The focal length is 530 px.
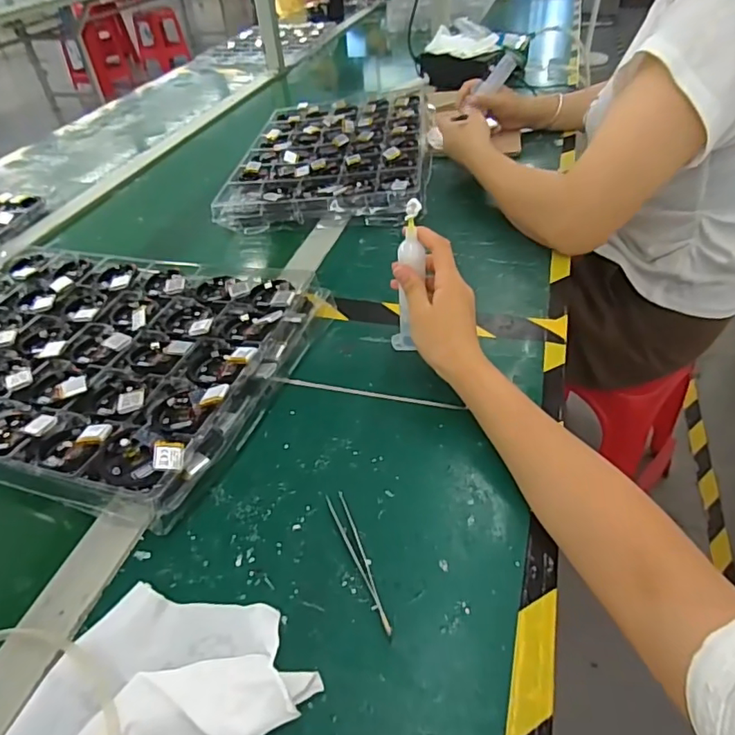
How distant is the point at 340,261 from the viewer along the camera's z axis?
0.683 metres

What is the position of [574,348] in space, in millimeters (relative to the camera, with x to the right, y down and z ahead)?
(336, -31, 866)

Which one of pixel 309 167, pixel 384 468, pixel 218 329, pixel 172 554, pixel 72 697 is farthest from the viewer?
pixel 309 167

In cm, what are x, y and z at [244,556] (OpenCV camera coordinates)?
(-9.0, 13.8, 39.0)

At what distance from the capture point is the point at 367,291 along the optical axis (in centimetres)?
63.1

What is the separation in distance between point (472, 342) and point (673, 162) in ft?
1.119

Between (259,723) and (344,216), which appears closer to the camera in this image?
(259,723)

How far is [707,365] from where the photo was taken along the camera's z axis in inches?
60.45

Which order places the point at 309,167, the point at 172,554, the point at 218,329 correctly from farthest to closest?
the point at 309,167
the point at 218,329
the point at 172,554

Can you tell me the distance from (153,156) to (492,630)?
102.4 centimetres

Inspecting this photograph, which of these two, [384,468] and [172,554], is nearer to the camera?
[172,554]

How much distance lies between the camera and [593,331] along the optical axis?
0.829 m

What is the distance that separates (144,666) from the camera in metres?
0.331

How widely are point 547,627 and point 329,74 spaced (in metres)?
2.702

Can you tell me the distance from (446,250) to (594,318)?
1.473 ft

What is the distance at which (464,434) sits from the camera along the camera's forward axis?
1.498 feet

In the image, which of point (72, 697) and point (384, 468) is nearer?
point (72, 697)

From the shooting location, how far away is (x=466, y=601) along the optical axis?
0.353 metres

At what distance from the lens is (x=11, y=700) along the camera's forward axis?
12.70 inches

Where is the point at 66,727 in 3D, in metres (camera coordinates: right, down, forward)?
(-0.175, 0.209, 0.311)

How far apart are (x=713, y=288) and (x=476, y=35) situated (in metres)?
0.839

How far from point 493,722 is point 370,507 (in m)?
0.159

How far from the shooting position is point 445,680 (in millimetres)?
320
